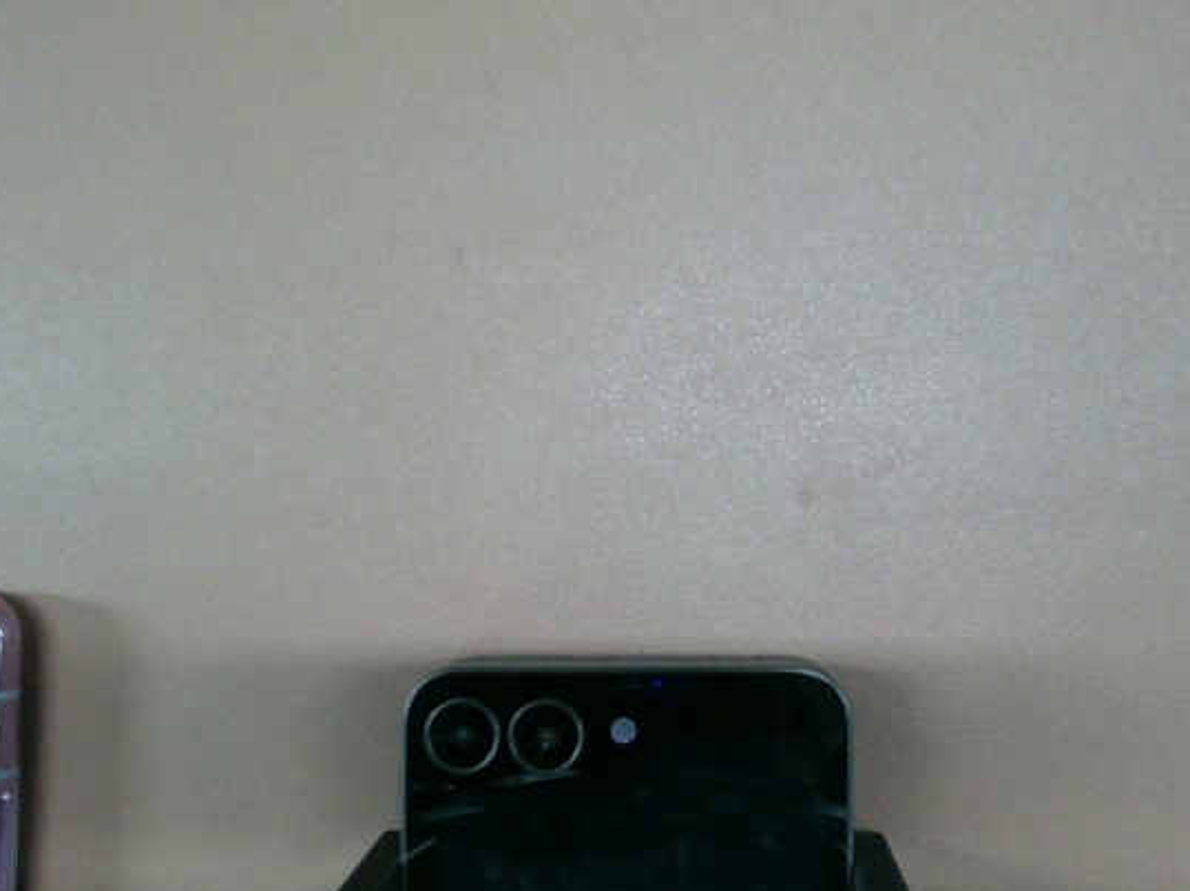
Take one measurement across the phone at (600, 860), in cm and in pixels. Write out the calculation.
Actual span ≈ 6.9 cm
Opposite edges: (405, 860), (850, 860)
Span in the image = 850 − 405 = 445 px
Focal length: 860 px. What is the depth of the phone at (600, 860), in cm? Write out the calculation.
Depth = focal length × actual span / span in the image = 860 × 6.9 / 445 = 13.3 cm
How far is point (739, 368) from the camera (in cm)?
14.9
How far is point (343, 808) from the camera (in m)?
0.150
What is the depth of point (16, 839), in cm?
14.9
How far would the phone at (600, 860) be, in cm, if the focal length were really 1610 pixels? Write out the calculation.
Depth = focal length × actual span / span in the image = 1610 × 6.9 / 445 = 25.0 cm
